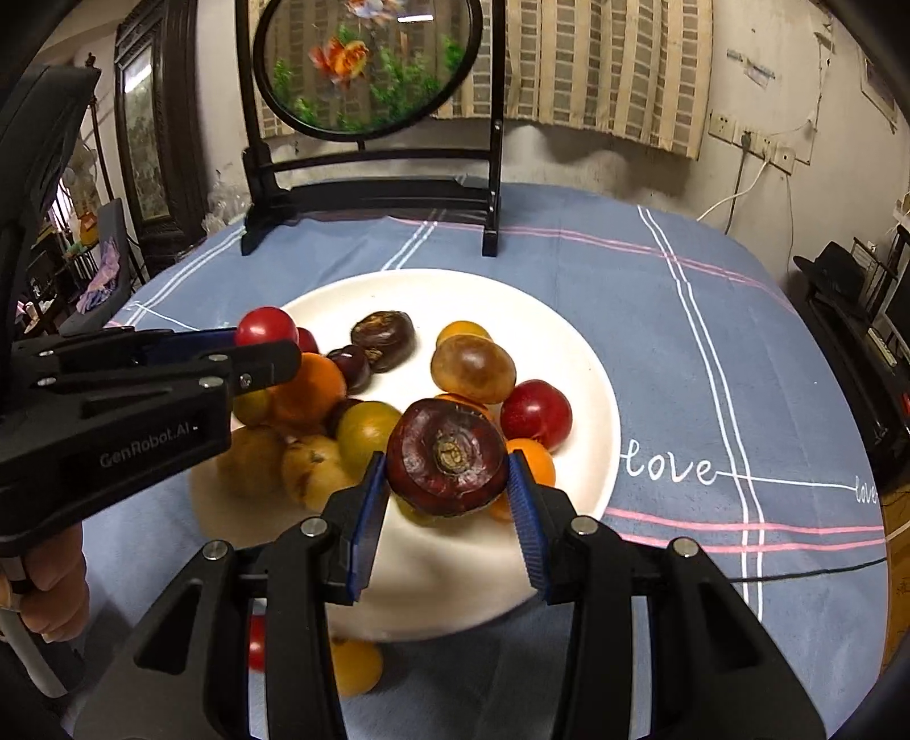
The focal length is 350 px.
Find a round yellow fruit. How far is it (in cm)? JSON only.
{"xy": [355, 661], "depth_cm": 10.0}
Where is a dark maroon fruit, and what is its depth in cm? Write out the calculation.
Position in the image: (447, 463)
Edge pixels: (392, 432), (501, 492)
Span in the image = √((501 - 392)² + (492 - 432)²) = 124 px
Physical span ≈ 4.1 cm
Distance = focal length × physical span / span in the image = 350 × 4.1 / 124 = 11.6 cm
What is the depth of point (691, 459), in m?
0.180
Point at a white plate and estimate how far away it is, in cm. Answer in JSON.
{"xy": [443, 579], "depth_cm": 14.5}
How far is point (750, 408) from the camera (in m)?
0.198
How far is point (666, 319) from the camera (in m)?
0.272
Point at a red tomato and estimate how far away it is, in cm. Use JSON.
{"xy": [263, 325], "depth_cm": 14.0}
